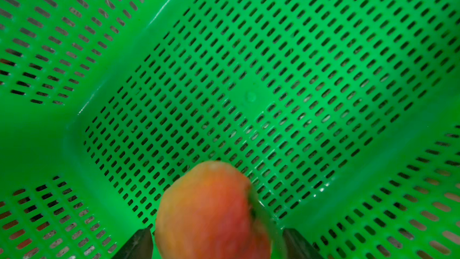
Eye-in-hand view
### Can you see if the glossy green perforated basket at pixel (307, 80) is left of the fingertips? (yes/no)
no

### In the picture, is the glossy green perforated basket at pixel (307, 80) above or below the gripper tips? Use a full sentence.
The glossy green perforated basket at pixel (307, 80) appears above the gripper tips in the picture.

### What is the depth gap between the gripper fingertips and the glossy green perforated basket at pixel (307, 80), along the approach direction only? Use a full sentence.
The approach-axis offset between the TCP and the glossy green perforated basket at pixel (307, 80) is 7.4 cm.

